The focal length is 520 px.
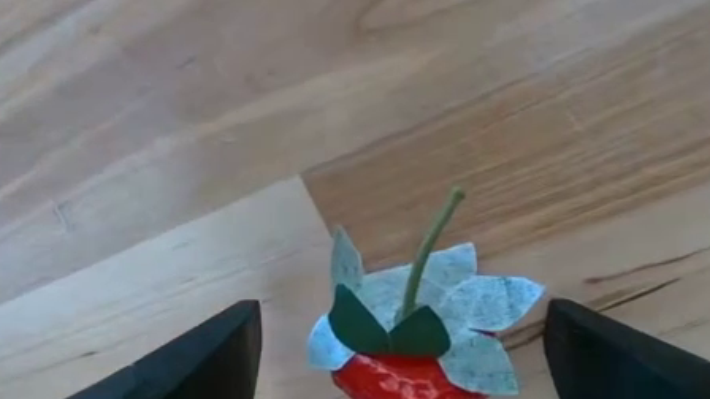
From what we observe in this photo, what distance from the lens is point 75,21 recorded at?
0.100 m

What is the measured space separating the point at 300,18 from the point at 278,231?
0.140 ft

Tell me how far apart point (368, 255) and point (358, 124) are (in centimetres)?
2.8

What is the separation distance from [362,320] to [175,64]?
60 mm

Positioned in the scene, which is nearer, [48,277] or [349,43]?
[349,43]

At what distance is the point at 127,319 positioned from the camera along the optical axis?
0.395 feet

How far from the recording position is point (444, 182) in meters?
0.102

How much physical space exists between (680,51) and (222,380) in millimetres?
96

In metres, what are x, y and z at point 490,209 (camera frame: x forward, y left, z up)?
(0.103, -0.027, -0.002)

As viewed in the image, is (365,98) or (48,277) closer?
(365,98)

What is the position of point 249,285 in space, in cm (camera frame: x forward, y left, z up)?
(11.4, 2.4, -1.9)

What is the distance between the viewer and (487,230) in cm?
10.4

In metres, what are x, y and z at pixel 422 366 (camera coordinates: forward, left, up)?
(0.089, -0.012, -0.029)

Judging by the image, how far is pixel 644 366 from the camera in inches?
2.86

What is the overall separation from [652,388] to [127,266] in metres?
0.105

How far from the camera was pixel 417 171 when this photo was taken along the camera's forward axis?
102 millimetres

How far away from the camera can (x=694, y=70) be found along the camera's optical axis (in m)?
0.091

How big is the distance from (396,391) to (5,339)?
0.337 feet

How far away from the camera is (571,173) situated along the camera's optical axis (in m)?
0.099

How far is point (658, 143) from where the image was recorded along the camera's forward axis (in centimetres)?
9.6
